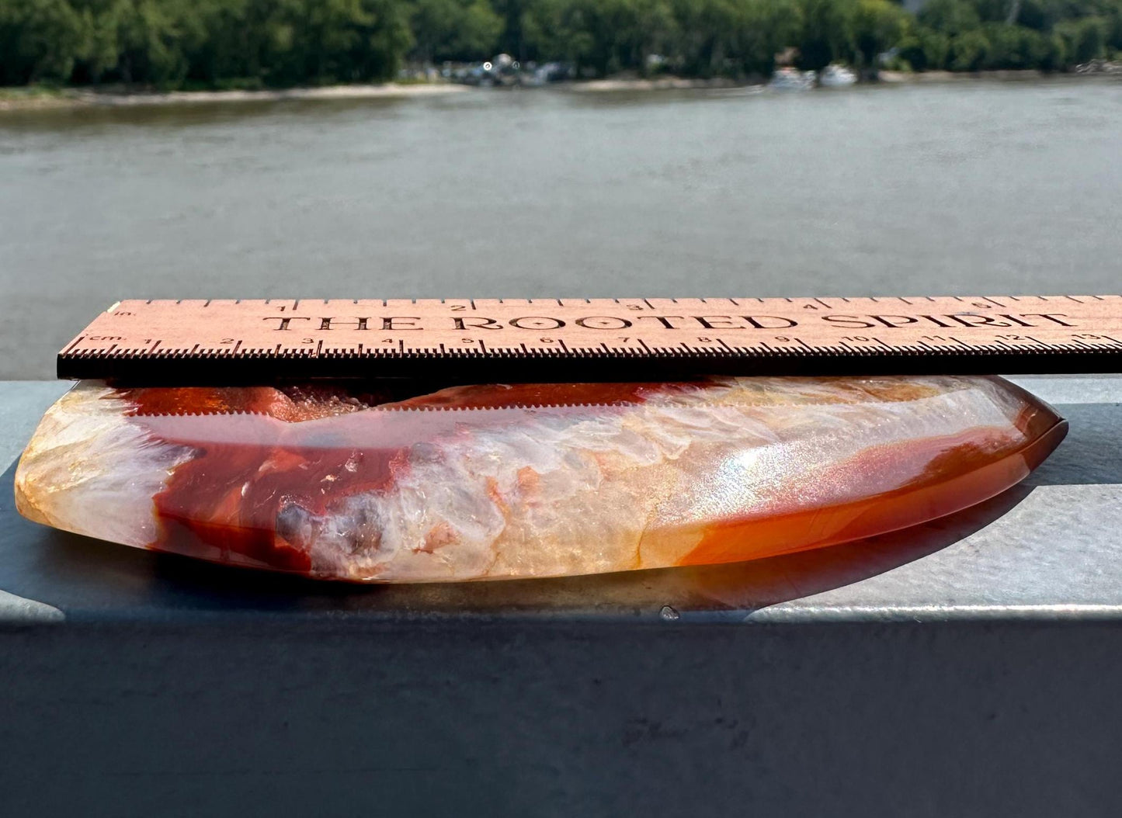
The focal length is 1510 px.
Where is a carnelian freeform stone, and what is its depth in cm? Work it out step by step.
Position in the image: (526, 471)
Edge pixels: (15, 487), (1053, 448)
Apparent size = √((1053 − 15)² + (487 − 448)²) = 1039 px
True size ≈ 12.2 cm
Depth = focal length × true size ÷ apparent size = 1510 × 12.2 ÷ 1039 = 17.7 cm
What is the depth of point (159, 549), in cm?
17.1
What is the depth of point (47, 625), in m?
0.17
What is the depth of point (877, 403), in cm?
19.5
